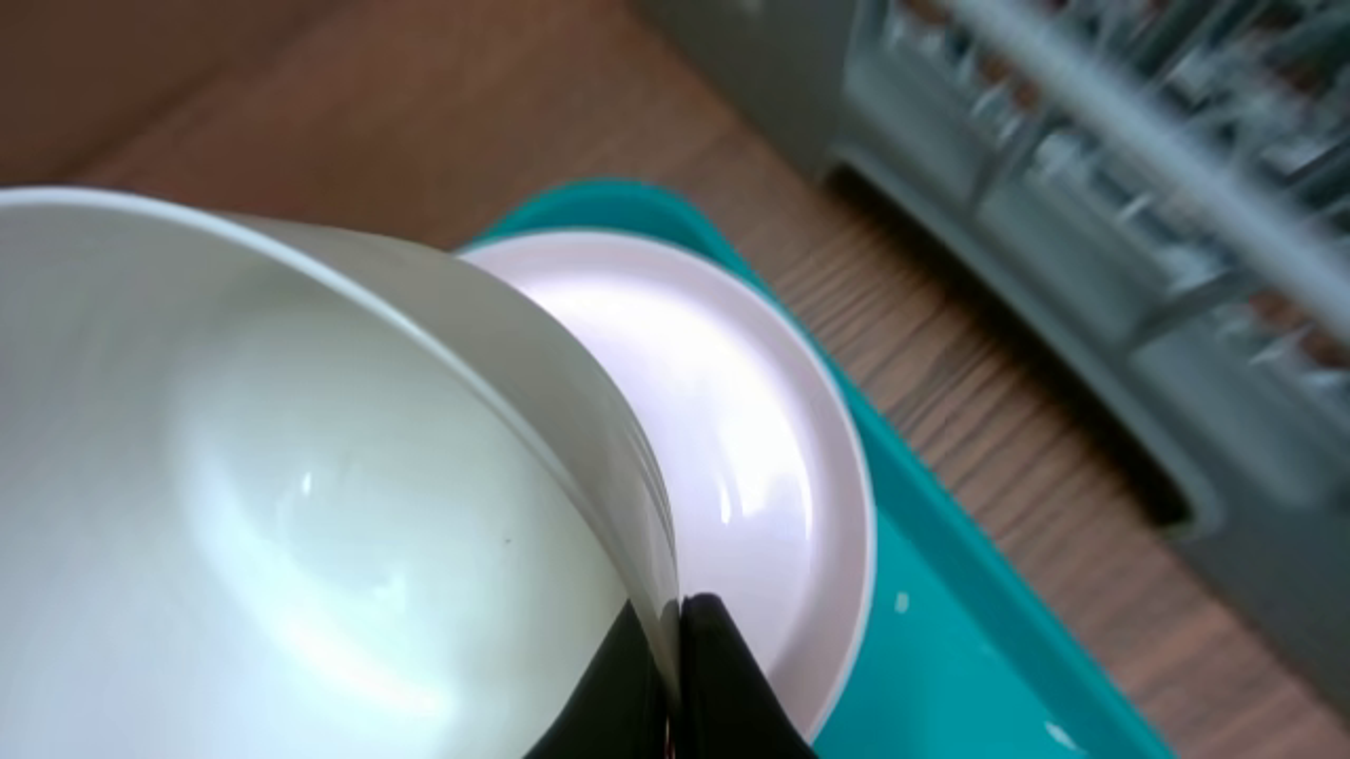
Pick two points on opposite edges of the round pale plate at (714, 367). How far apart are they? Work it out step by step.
Real size ≈ 14.5 cm
Edges: (594, 233), (860, 644)
Size in the image = √((860 − 594)² + (644 − 233)²) = 490 px
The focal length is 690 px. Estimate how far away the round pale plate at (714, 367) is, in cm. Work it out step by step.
Depth = focal length × real size / size in the image = 690 × 14.5 / 490 = 20.4 cm
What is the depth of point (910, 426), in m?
0.223
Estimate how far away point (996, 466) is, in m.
0.217
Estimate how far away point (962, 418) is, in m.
0.222
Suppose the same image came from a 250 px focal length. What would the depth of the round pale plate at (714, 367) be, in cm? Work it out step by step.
Depth = focal length × real size / size in the image = 250 × 14.5 / 490 = 7.4 cm
